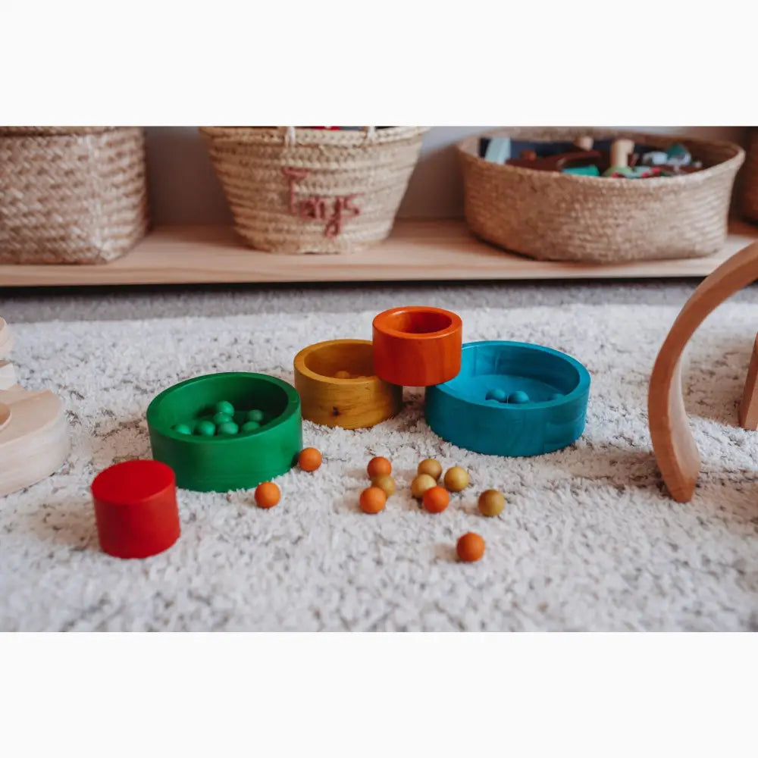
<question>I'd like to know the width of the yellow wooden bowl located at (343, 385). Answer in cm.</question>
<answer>10</answer>
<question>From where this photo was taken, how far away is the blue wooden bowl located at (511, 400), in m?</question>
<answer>1.07</answer>
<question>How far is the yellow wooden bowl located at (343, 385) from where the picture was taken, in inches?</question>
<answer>41</answer>
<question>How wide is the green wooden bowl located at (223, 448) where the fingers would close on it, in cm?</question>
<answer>12</answer>
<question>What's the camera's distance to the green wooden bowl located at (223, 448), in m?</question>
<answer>0.96</answer>
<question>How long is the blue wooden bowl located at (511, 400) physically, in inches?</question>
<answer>6</answer>
